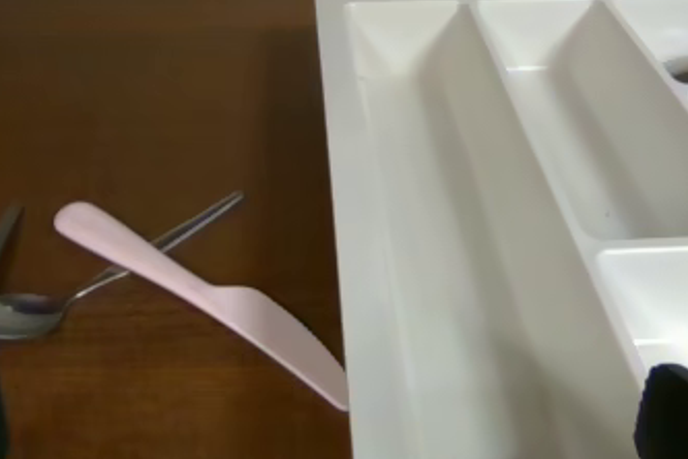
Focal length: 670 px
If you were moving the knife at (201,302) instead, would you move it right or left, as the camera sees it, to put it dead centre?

right

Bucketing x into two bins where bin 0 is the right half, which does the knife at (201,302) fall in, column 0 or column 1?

column 1

